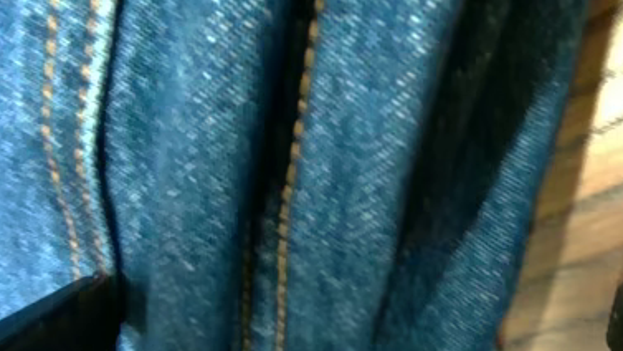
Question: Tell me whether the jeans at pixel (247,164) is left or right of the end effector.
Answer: Left, no doubt.

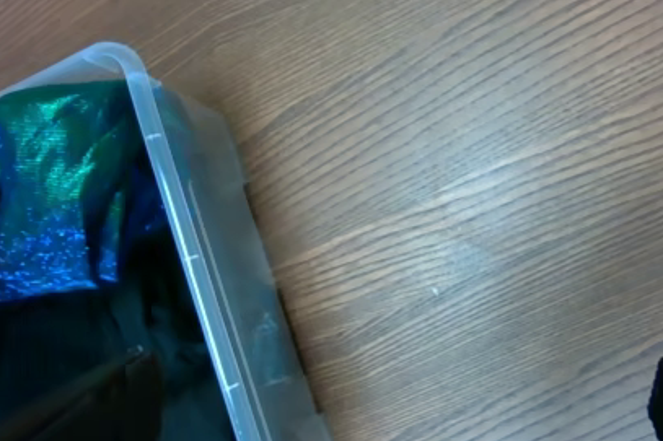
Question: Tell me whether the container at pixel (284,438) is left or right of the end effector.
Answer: Left, no doubt.

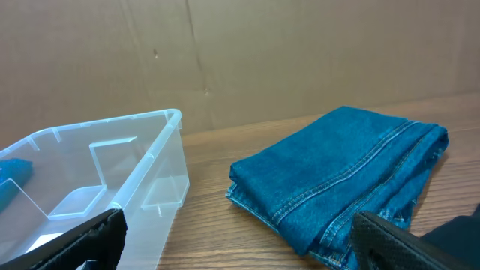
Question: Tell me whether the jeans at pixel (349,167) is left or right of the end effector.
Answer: Right, no doubt.

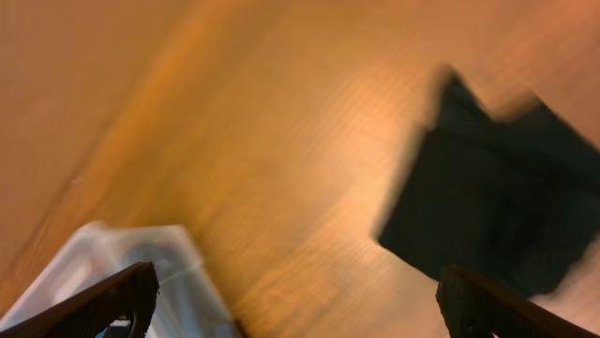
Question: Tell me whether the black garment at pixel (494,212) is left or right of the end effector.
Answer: Right, no doubt.

